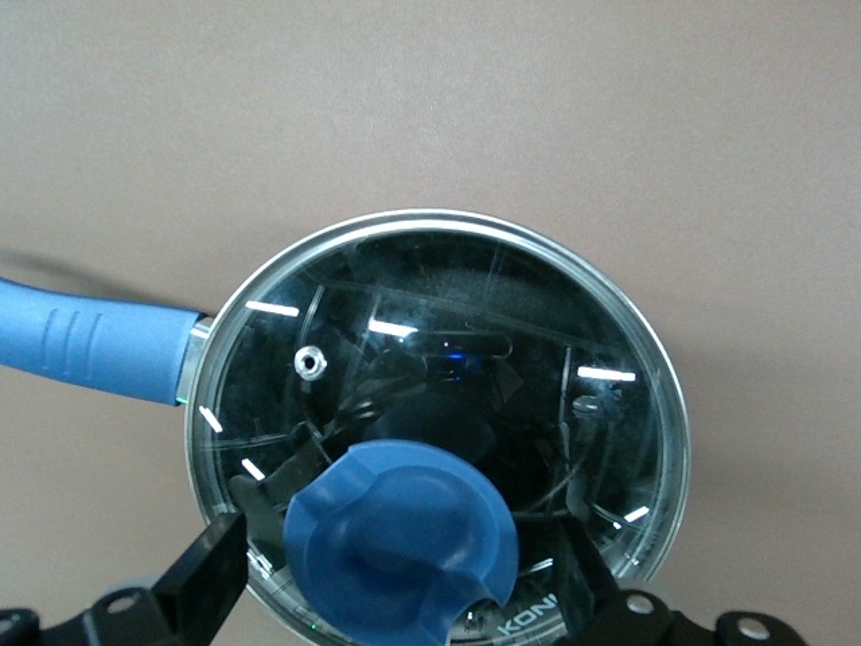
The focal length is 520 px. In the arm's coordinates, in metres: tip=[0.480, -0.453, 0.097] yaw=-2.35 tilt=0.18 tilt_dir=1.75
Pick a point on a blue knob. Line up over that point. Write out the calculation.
Blue knob: at (401, 537)
Going straight down, the gripper lands at: (401, 526)
Error right in the picture ≈ 0.005 m
Error up in the picture ≈ 0.015 m (measured in the arm's xy plane; from this camera angle, the point appears below the landing spot)
Picture right, in the arm's axes = (cos(yaw), sin(yaw)) = (cos(-2.35), sin(-2.35)) = (-0.703, -0.711)
Picture up, in the arm's axes = (-sin(yaw), cos(yaw)) = (0.711, -0.703)
Move = error right × picture right + error up × picture up = 0.005 × (-0.703, -0.711) + 0.015 × (0.711, -0.703) = (0.007, -0.014) m
Target = tip + move = (0.480, -0.453) + (0.007, -0.014) = (0.487, -0.467) m
Distance to move = √(0.007² + (-0.014)²) = 0.016 m
Lined up to begin with (within 0.02 m)? 0.016 < 0.02, so yes
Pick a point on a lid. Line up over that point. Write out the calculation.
Lid: at (450, 330)
Going straight down, the gripper lands at: (401, 526)
Error right in the picture ≈ 0.014 m
Error up in the picture ≈ 0.057 m
Picture right, in the arm's axes = (cos(yaw), sin(yaw)) = (cos(-2.35), sin(-2.35)) = (-0.703, -0.711)
Picture up, in the arm's axes = (-sin(yaw), cos(yaw)) = (0.711, -0.703)
Move = error right × picture right + error up × picture up = 0.014 × (-0.703, -0.711) + 0.057 × (0.711, -0.703) = (0.031, -0.050) m
Target = tip + move = (0.480, -0.453) + (0.031, -0.050) = (0.511, -0.503) m
Distance to move = √(0.031² + (-0.050)²) = 0.059 m
Lined up to begin with (within 0.02 m)? 0.059 ≥ 0.02, so no
